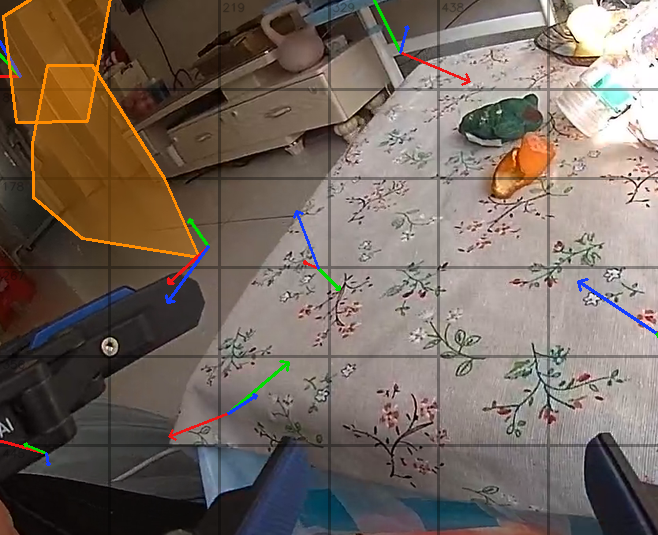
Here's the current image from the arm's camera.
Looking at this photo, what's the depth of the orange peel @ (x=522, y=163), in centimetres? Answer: About 28.7 centimetres
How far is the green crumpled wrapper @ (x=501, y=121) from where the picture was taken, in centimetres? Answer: About 32.9 centimetres
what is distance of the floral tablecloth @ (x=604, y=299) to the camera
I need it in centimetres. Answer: About 19.6 centimetres
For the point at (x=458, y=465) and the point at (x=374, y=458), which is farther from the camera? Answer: The point at (x=374, y=458)
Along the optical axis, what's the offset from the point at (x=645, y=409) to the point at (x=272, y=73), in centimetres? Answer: About 160.6 centimetres
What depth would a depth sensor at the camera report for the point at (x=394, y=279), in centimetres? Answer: About 28.7 centimetres
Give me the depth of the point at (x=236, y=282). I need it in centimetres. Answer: About 139.9 centimetres
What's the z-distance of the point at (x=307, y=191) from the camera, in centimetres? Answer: About 158.6 centimetres
